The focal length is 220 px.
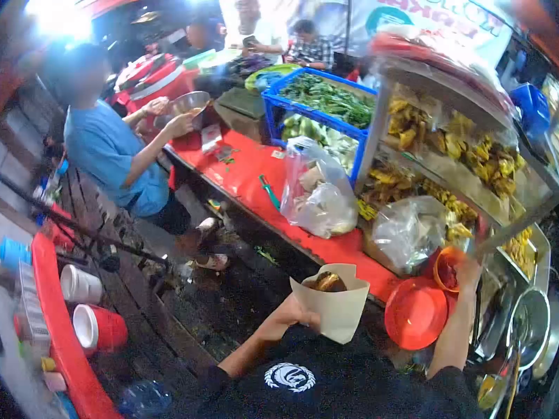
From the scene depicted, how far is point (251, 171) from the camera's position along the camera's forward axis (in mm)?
828

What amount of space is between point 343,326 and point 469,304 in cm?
37.4

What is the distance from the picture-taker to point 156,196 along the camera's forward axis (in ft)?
3.02

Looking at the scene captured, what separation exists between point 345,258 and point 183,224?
4.751ft

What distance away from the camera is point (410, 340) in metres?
0.45

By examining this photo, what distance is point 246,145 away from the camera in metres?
0.89

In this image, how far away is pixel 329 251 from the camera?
0.65m

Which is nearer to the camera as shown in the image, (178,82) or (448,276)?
(448,276)

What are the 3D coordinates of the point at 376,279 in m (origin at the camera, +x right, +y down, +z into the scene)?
(0.283, 0.205, 0.558)

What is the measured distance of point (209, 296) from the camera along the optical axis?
4.991ft

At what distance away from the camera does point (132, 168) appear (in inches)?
28.14

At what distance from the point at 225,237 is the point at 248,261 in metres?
0.26

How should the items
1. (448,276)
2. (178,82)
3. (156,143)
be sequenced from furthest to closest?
(178,82) → (156,143) → (448,276)

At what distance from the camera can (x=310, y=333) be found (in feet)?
1.31

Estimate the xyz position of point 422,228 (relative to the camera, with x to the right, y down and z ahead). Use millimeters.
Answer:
(426, 55, 539)

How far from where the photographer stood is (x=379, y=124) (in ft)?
1.47

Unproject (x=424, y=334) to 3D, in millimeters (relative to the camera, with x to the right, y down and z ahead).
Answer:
(429, 372, 448)

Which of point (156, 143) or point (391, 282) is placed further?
point (156, 143)

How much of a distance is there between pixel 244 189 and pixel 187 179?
1146 mm

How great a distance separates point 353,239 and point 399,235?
197mm

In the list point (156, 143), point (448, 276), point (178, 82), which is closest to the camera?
point (448, 276)

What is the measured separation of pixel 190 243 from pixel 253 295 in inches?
25.62
